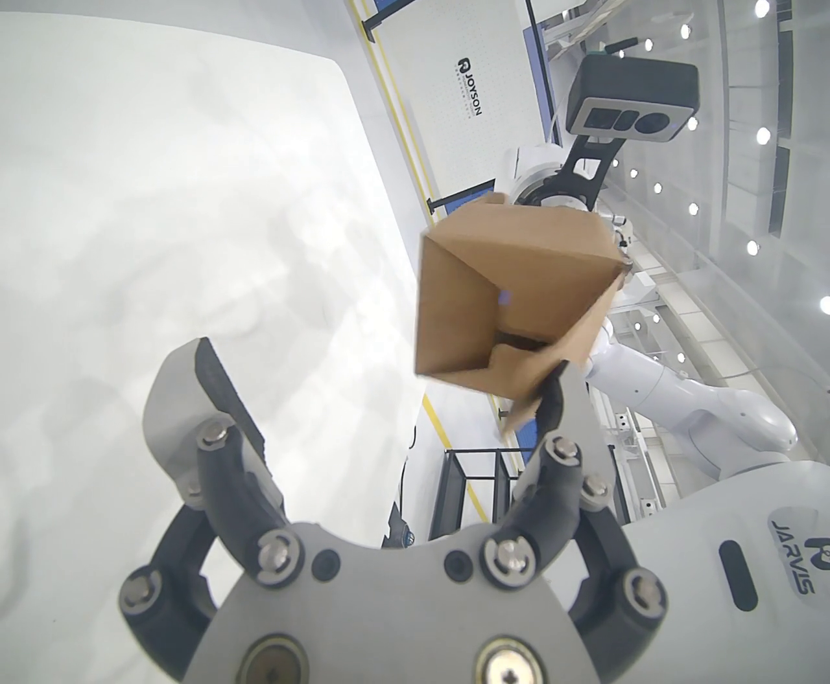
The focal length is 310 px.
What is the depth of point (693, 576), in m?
0.30
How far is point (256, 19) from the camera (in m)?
1.22
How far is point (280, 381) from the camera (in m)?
0.30
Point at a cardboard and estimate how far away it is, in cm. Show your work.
Position in the image: (554, 267)
Opposite edges: (420, 279), (604, 316)
Size in the image = √((604 − 420)² + (316 − 279)²) = 188 px
Actual size ≈ 7.6 cm
Distance from the camera = focal length × actual size / size in the image = 310 × 7.6 / 188 = 12.5 cm
